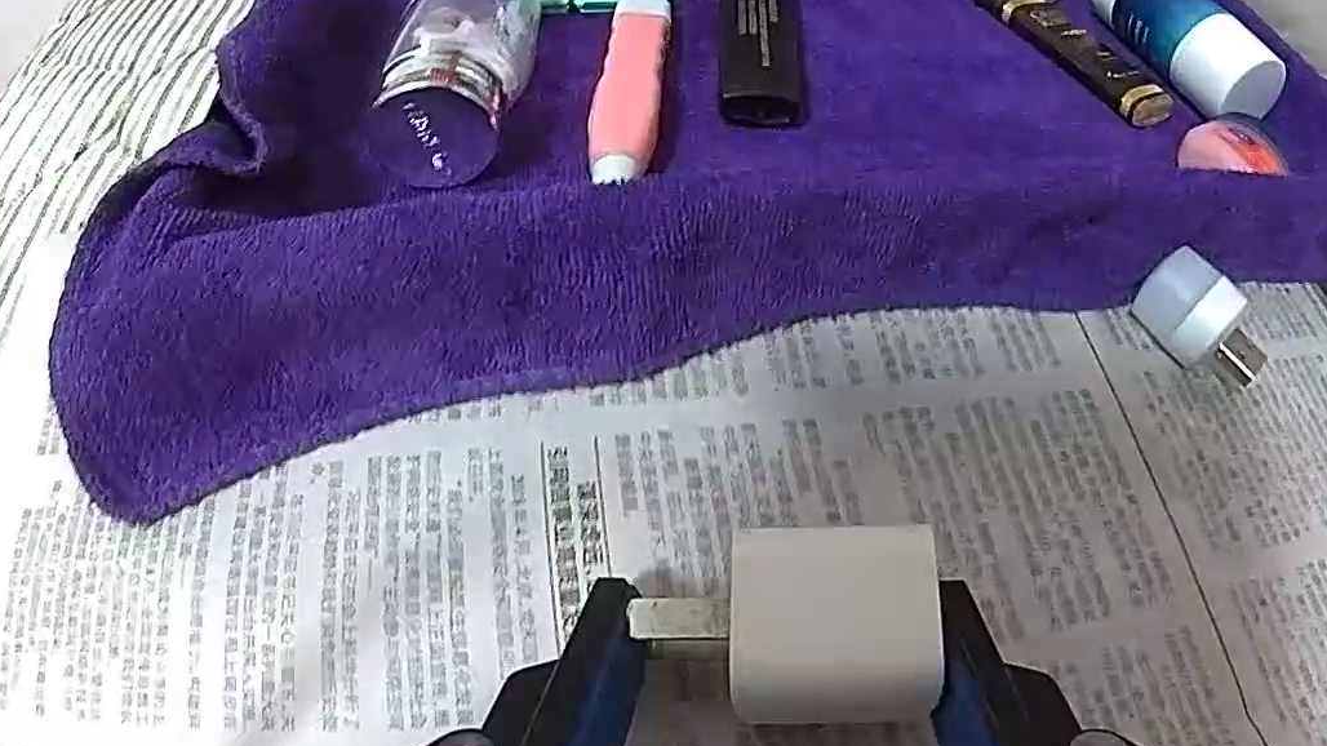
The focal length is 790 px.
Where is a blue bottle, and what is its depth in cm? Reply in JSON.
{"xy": [1179, 25], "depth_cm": 22.8}
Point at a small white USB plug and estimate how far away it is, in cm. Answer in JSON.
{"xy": [1189, 307], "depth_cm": 16.1}
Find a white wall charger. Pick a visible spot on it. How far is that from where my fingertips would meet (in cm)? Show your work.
Where the fingertips would meet: at (780, 605), depth ≈ 13.1 cm
White wall charger: at (830, 624), depth ≈ 10.2 cm
Forward = object depth − fingertip depth = 10.2 − 13.1 = -2.9 cm
Right of the fingertips ≈ 0.7 cm
Down from the fingertips ≈ -0.5 cm
Total distance = √(forward² + right² + down²) = √((-2.9)² + 0.7² + (-0.5)²) = 3.0 cm
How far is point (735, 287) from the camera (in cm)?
14.6
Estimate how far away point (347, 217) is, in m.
0.118
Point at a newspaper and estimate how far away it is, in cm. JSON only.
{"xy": [921, 458], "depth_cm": 15.3}
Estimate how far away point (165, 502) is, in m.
0.119
